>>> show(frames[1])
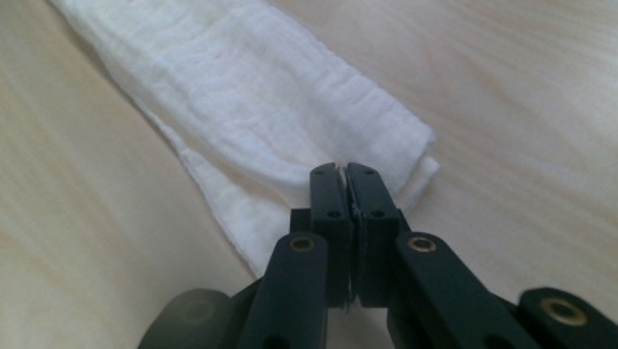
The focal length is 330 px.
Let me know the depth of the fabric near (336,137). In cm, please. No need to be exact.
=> 11
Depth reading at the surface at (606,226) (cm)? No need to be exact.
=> 11
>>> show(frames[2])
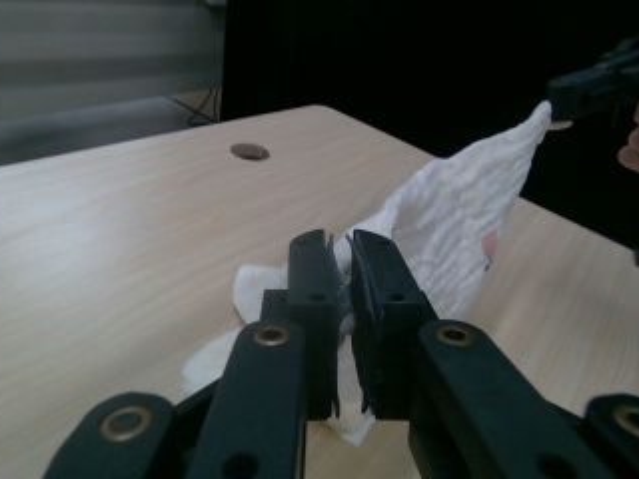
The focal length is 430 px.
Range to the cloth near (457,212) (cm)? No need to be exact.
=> 17
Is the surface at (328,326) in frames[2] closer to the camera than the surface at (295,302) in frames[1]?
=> nope
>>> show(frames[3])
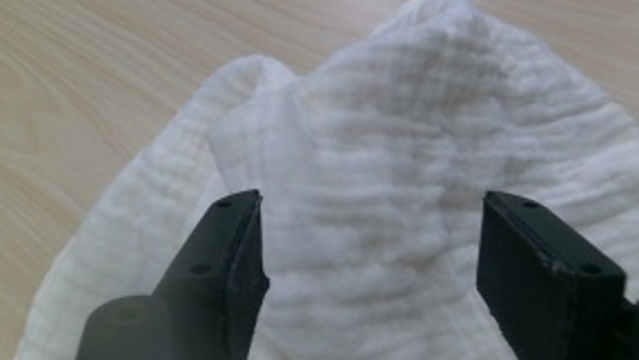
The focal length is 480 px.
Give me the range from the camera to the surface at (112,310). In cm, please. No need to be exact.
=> 7
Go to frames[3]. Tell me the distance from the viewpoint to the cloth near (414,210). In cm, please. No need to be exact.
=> 17
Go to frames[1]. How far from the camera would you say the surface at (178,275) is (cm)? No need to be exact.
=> 11
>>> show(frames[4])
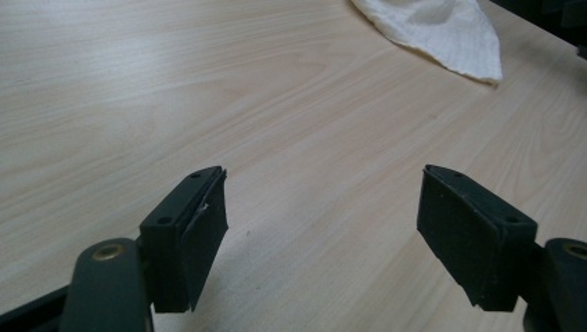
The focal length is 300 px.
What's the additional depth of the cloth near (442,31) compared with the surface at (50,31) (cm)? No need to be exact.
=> 16
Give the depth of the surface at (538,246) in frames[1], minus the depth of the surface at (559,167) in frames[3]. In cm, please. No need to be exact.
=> -7
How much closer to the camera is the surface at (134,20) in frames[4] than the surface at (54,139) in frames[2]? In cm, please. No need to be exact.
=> 150
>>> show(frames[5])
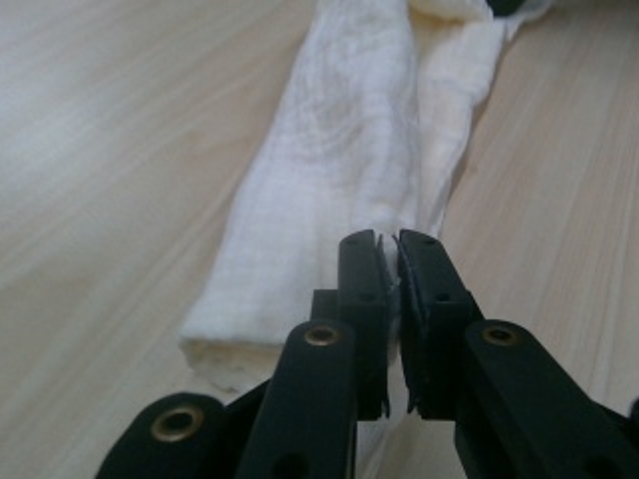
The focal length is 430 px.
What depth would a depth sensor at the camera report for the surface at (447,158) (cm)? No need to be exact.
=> 17
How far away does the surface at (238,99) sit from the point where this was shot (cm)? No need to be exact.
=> 20
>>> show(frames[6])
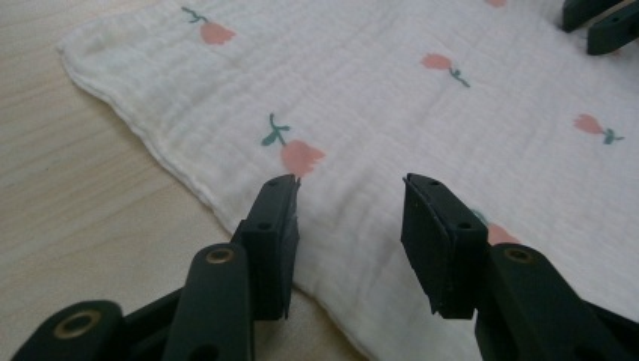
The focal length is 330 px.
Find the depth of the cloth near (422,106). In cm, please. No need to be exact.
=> 15
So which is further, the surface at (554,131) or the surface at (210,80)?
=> surface at (554,131)
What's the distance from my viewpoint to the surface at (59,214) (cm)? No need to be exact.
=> 10
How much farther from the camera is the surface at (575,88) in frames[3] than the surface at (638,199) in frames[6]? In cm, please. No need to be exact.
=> 5
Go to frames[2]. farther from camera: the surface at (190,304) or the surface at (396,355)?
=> surface at (190,304)
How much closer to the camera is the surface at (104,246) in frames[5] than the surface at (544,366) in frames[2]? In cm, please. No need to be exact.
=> 19
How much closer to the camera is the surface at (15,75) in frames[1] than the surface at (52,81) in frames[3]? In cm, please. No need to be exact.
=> 9
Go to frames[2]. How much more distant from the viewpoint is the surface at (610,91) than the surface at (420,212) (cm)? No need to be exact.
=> 12
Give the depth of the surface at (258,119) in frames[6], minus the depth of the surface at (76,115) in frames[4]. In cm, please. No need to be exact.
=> -2
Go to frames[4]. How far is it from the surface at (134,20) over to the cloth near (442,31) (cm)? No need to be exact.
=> 33
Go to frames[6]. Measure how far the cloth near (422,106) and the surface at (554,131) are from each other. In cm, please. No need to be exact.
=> 7
